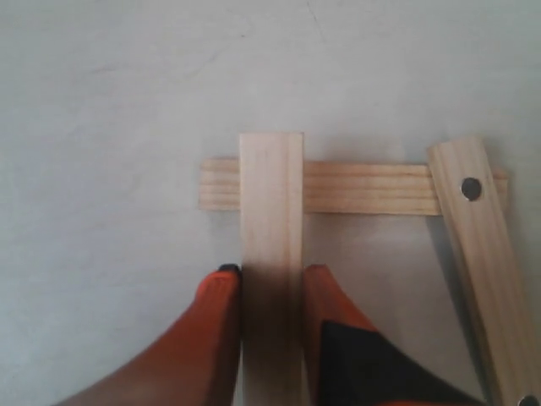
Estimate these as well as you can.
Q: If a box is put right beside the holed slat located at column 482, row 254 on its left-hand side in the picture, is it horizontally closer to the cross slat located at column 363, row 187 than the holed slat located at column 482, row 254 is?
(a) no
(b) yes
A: b
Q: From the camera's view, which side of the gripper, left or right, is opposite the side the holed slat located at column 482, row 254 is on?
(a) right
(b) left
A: b
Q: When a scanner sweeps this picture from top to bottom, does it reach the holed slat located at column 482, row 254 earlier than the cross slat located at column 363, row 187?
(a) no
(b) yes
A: a
